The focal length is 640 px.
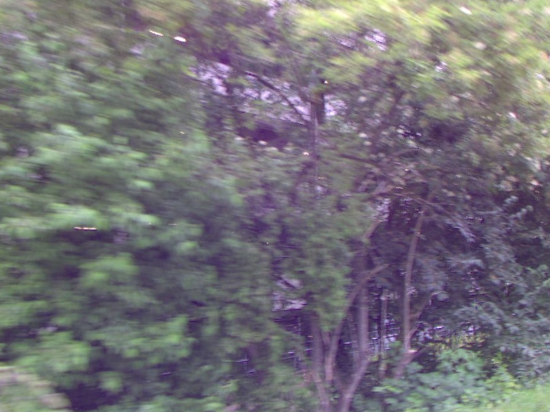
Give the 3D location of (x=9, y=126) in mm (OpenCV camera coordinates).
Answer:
(-2401, -692, 5691)

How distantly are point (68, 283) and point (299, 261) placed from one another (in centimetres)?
250

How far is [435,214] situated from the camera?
8.63 m

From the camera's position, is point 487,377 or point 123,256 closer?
point 123,256

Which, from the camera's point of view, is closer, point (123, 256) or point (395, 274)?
point (123, 256)

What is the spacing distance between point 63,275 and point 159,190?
4.10 feet

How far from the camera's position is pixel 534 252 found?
390 inches

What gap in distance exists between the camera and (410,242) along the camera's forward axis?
9.36 m

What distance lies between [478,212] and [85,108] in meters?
5.19

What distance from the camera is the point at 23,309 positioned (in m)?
5.31

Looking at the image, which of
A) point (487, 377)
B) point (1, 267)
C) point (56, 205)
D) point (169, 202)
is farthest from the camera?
point (487, 377)

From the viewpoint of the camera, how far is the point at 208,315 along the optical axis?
6.30 metres

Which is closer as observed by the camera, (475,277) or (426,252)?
(426,252)

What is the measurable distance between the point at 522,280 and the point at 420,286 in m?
1.32

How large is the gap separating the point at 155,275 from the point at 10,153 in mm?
1632

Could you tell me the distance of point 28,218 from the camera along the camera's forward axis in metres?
4.47

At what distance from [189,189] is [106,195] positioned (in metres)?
0.76

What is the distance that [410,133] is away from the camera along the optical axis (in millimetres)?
9713

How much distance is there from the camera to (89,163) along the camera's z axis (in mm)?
5103

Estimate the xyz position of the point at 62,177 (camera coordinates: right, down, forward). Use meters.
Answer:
(-1.62, -0.21, 4.78)

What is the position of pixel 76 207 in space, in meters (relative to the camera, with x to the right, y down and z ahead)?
(-1.66, 0.01, 5.22)

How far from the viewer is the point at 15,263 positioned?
16.9 ft

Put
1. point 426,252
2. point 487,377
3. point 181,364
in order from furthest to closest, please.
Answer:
point 487,377, point 426,252, point 181,364
